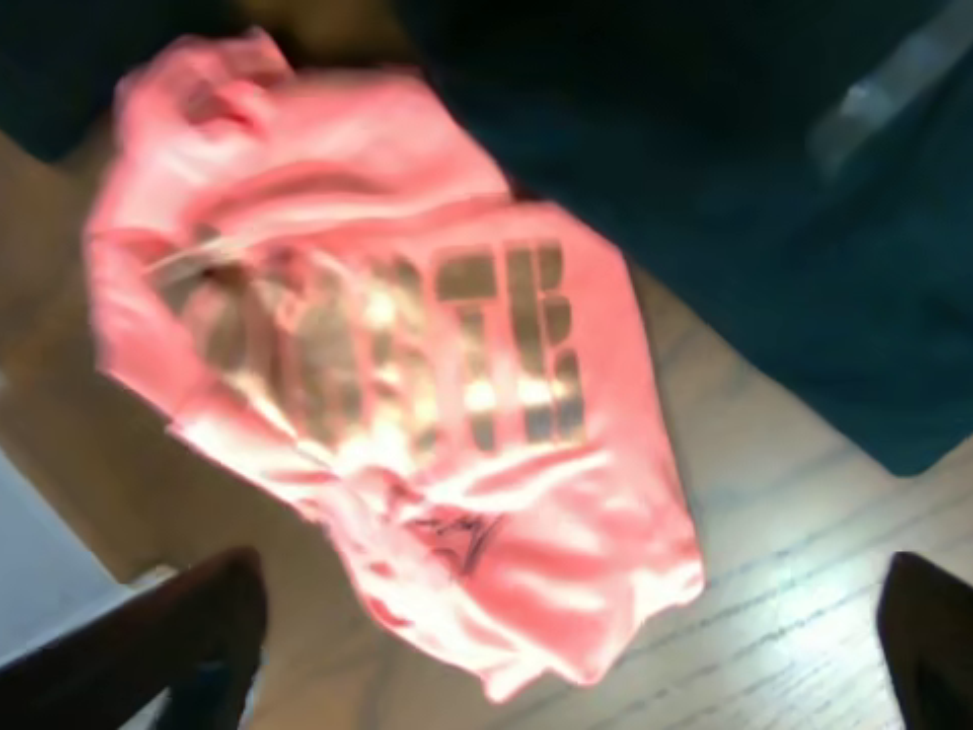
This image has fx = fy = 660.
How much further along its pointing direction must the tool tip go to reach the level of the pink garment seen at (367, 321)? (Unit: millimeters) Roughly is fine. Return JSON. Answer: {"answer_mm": 110}
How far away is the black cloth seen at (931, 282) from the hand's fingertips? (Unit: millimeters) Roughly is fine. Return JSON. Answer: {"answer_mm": 141}
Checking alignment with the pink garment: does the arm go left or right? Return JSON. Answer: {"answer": "left"}
